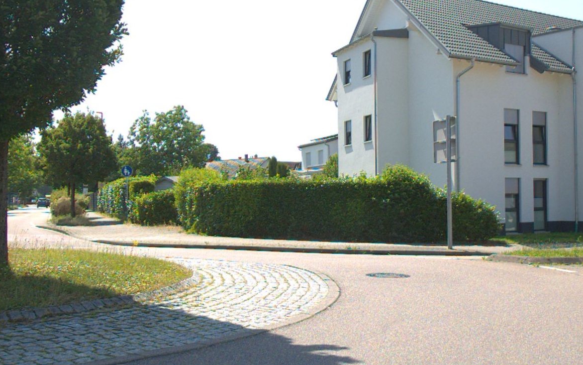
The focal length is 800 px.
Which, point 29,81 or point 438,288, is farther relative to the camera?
point 438,288

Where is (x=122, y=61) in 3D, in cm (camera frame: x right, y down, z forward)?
(-247, -167, 1174)

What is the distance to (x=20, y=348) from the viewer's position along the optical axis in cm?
716

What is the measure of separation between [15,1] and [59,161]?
35.8m

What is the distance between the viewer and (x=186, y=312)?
30.7 ft

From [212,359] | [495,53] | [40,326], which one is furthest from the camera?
[495,53]

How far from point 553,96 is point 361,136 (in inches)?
343

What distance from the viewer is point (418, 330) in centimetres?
868

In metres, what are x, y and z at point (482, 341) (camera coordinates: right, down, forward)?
(1.92, 1.52, 8.04)

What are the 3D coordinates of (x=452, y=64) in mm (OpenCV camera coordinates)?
(6444, -4452, 32013)

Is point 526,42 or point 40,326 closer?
point 40,326

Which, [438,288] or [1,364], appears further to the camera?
[438,288]

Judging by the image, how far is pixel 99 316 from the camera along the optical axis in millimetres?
8908

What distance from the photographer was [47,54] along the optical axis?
1008 cm

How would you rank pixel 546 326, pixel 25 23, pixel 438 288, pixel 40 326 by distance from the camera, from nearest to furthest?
pixel 40 326 → pixel 546 326 → pixel 25 23 → pixel 438 288

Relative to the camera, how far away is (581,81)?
35002 mm

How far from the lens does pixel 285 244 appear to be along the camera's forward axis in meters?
25.5

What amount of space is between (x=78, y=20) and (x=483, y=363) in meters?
6.80

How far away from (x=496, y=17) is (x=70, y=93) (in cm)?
3216

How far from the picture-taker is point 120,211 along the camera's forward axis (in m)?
48.8

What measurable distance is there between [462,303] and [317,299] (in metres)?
1.97

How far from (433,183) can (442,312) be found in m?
24.1

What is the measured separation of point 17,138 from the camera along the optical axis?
414 inches
